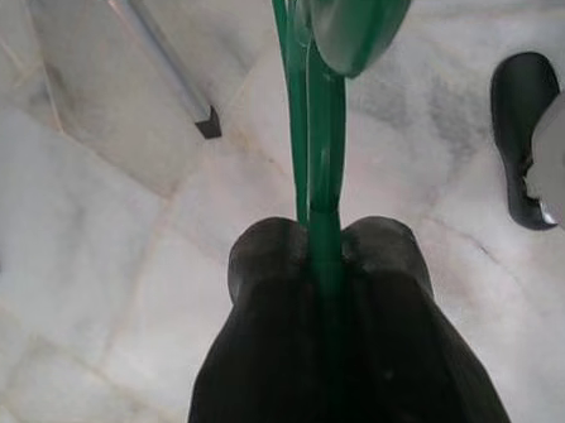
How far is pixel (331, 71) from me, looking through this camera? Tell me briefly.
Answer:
Somewhere near 7.6 centimetres.
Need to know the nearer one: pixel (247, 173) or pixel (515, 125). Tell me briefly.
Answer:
Closer: pixel (515, 125)
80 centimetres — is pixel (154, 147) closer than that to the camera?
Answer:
yep
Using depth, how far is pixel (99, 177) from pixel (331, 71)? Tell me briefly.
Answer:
roughly 62.0 centimetres
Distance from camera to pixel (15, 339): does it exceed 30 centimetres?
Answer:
yep
